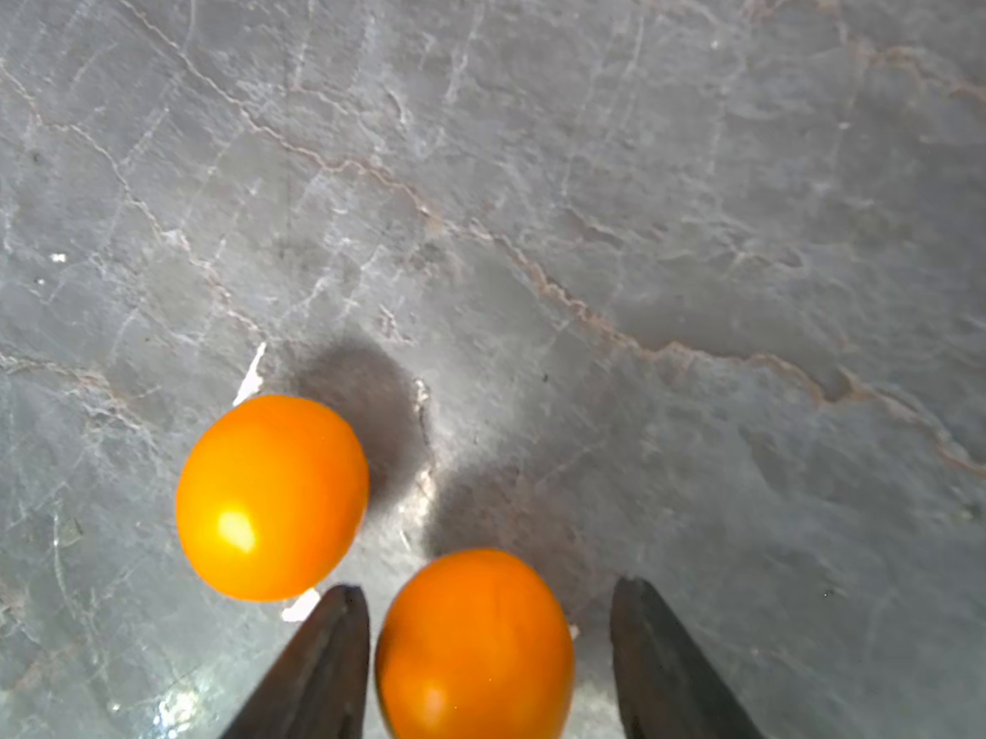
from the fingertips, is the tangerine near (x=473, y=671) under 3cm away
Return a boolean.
true

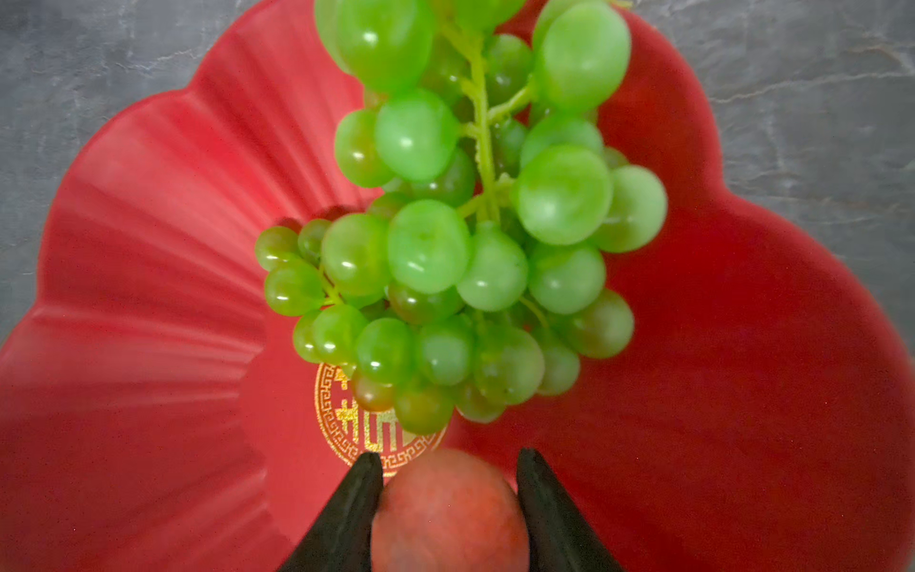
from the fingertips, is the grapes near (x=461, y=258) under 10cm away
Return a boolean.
true

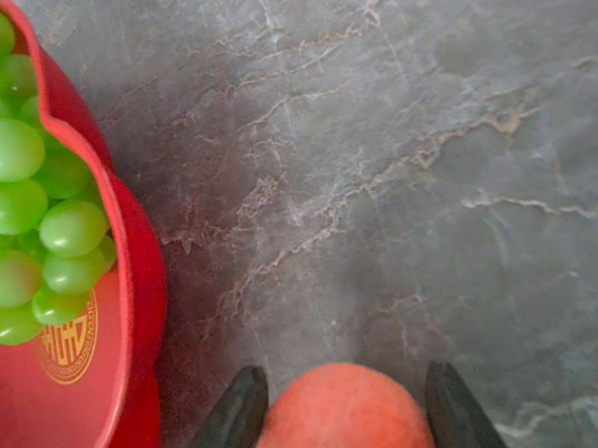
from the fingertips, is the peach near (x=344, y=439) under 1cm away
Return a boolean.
false

